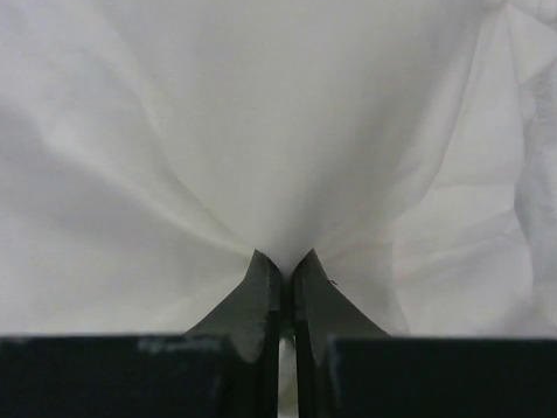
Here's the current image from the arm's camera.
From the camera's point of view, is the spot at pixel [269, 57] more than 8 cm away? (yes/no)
Yes.

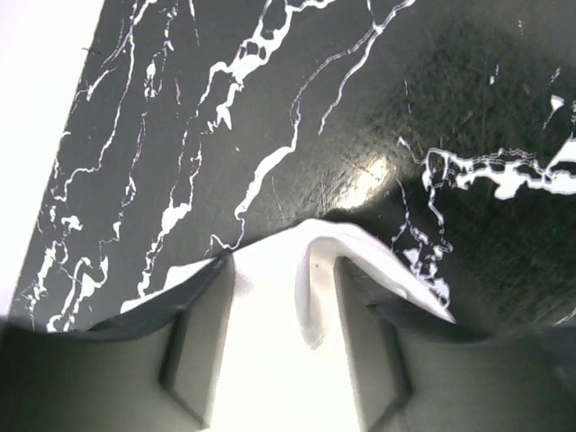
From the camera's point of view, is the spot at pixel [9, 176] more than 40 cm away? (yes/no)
No.

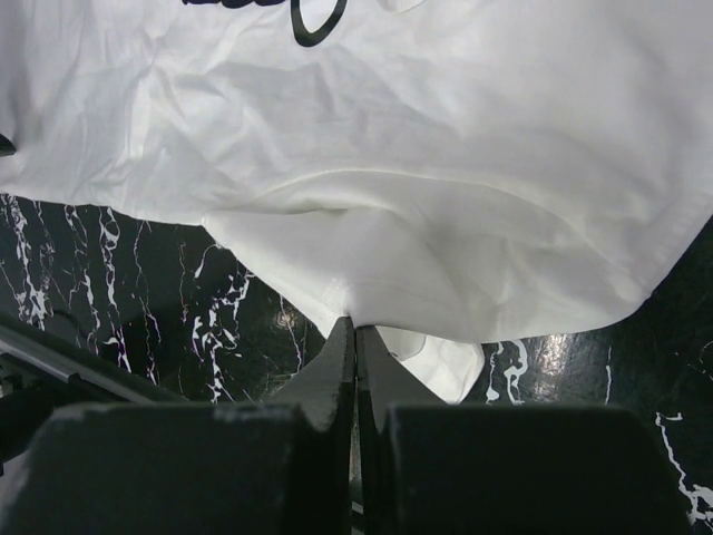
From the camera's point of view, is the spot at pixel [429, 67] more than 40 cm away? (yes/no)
No.

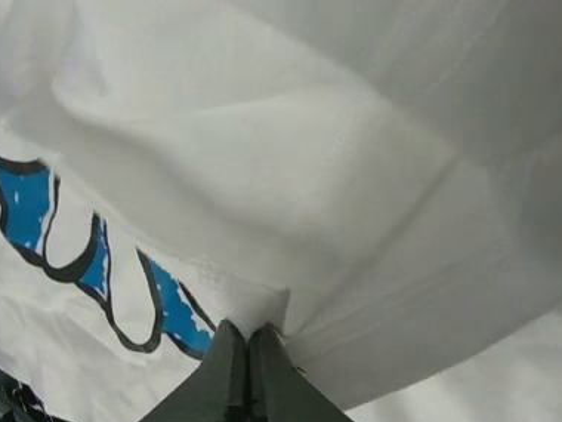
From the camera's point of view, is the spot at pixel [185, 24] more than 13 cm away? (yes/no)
Yes.

